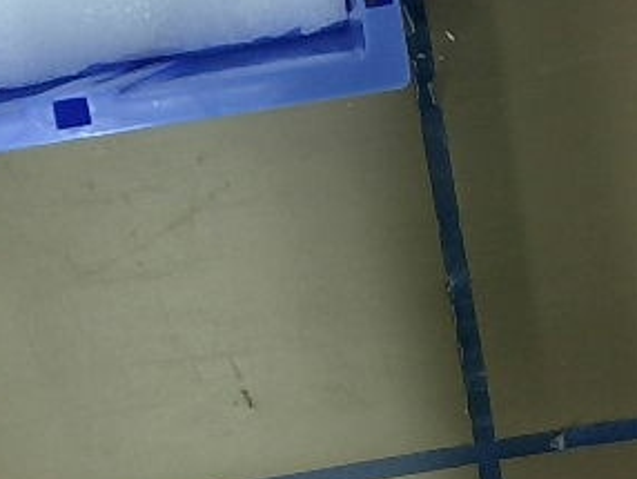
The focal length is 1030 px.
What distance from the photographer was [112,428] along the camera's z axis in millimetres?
474

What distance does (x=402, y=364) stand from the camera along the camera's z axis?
0.466 meters

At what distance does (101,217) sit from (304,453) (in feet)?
0.464

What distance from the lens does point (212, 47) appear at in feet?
1.329

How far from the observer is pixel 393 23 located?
0.296 metres

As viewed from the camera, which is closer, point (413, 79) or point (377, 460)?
point (413, 79)

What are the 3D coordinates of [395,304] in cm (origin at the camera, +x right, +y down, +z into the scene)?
(3.4, 2.9, 46.0)

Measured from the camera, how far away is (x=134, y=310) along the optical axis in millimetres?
461

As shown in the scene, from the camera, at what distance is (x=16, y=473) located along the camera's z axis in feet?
1.571

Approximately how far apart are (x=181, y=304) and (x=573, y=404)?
182 mm

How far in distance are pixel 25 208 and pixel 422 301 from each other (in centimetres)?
18.0

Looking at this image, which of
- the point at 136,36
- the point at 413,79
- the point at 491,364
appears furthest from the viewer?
the point at 491,364

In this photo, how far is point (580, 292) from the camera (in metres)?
0.459

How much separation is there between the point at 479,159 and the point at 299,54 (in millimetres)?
122

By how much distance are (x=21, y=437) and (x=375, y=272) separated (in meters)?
0.179

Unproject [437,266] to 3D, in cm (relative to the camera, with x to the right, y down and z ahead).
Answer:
(5.2, 1.2, 45.6)

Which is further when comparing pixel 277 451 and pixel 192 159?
pixel 277 451

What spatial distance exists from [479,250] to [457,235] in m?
0.012

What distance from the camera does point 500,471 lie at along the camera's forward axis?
47.7 centimetres

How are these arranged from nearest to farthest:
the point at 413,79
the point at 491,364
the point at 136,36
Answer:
1. the point at 136,36
2. the point at 413,79
3. the point at 491,364

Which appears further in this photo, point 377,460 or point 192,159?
point 377,460

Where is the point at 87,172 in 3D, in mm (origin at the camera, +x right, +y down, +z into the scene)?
(-101, -29, 447)

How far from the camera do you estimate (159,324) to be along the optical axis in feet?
1.518
